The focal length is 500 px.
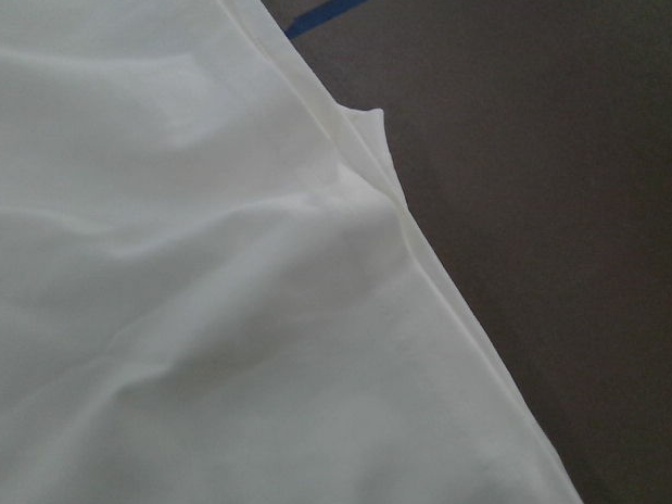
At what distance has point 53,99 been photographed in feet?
0.692

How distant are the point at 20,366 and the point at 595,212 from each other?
21.4 cm

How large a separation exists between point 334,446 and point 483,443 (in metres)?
0.046

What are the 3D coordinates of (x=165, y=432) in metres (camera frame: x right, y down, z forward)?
(-0.055, 0.058, 0.161)

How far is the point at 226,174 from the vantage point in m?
0.193

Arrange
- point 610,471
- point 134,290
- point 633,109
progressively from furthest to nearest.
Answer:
1. point 633,109
2. point 134,290
3. point 610,471

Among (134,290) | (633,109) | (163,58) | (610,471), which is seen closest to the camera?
(610,471)

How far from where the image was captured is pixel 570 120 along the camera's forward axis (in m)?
0.201

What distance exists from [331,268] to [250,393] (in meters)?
0.049

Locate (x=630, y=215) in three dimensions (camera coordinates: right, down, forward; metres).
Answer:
(0.108, -0.013, 0.184)

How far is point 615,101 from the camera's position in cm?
20.2

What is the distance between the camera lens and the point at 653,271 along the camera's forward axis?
176mm

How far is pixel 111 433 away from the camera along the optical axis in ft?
0.529

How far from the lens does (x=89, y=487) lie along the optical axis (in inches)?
6.21

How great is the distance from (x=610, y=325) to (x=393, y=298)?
0.074 m

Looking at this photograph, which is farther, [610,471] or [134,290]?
[134,290]

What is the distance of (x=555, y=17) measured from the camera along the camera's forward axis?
0.723ft

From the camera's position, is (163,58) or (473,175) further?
(163,58)

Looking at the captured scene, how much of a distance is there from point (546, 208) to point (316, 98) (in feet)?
0.329

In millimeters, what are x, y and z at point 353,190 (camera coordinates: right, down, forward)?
(6, -22, 177)

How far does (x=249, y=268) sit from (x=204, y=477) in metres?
0.068

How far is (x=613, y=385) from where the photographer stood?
0.535ft

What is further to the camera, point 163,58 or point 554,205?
point 163,58
